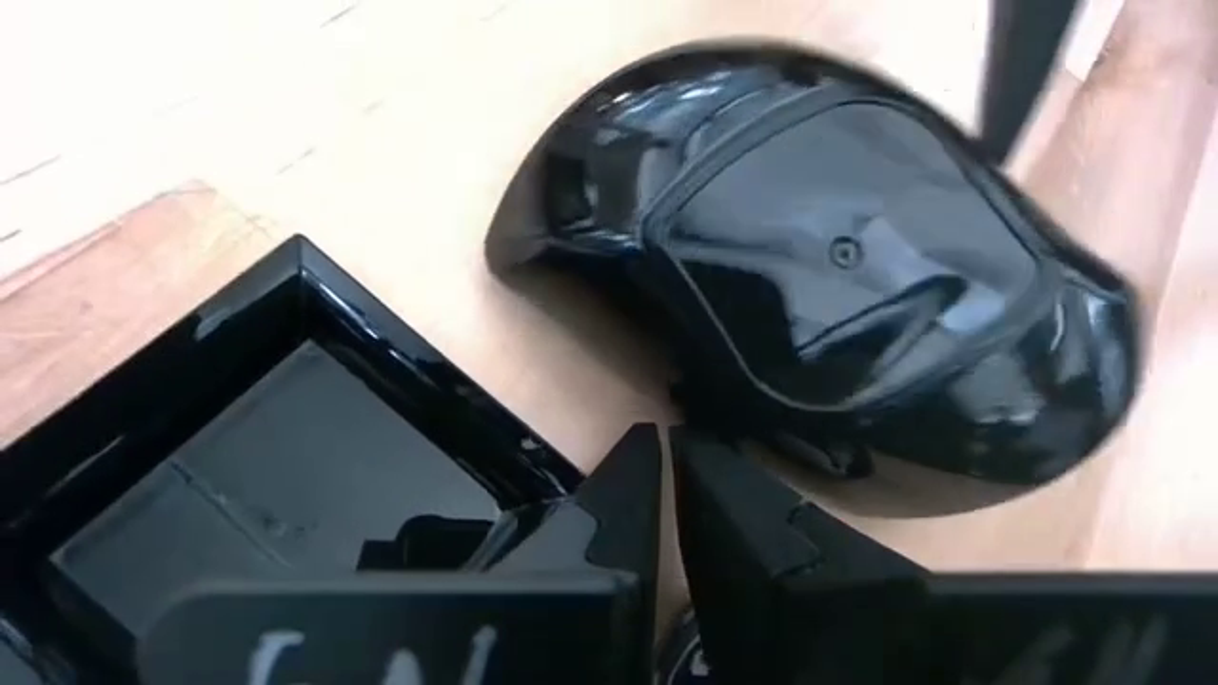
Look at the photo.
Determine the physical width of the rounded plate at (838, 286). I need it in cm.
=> Around 5.4 cm.
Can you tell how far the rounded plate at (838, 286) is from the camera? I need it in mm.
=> Around 86 mm.
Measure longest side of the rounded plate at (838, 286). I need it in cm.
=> Around 9.6 cm.
